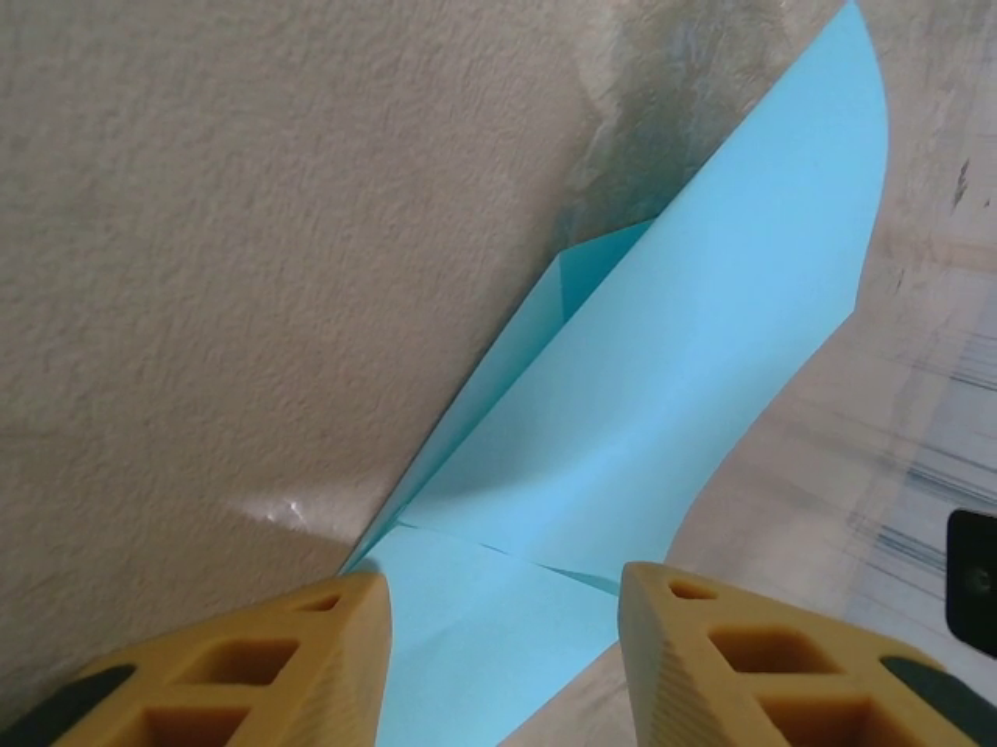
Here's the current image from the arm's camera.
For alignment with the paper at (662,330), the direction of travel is right.
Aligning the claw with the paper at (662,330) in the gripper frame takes 32 mm right and 26 mm up.
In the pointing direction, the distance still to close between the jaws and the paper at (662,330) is 42 mm.
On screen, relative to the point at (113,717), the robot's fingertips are higher.
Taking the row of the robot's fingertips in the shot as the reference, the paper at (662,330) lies above it.
